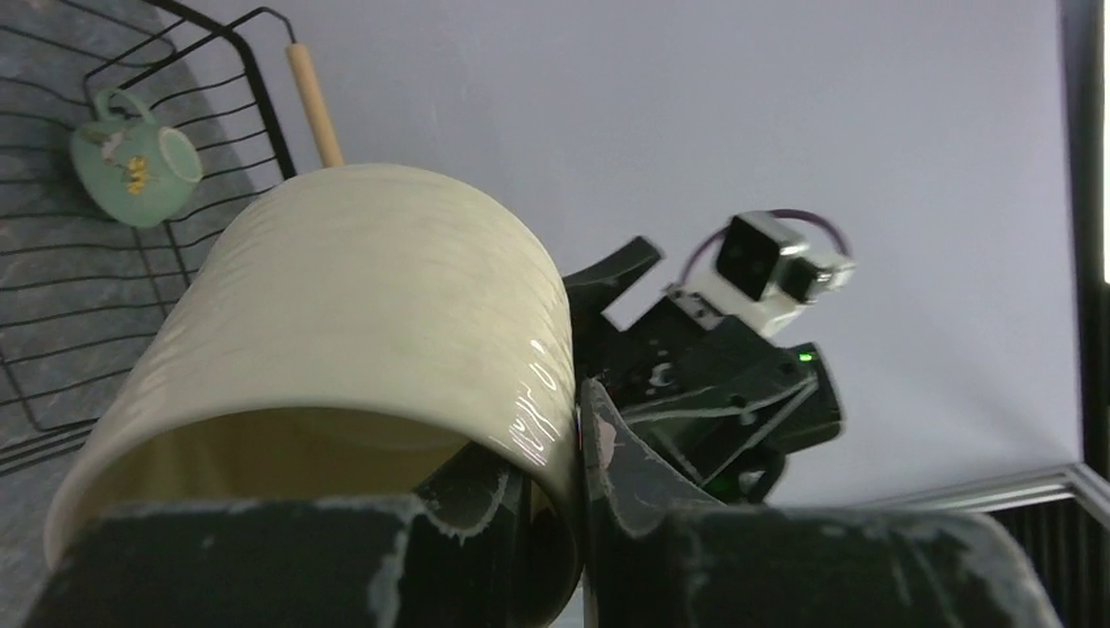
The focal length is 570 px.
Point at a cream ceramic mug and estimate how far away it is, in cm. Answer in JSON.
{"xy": [360, 347], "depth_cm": 8.9}
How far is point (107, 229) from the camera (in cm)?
50.2
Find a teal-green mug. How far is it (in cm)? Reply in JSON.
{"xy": [136, 160], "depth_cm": 46.3}
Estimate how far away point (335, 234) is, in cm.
11.1
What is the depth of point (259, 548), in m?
0.03
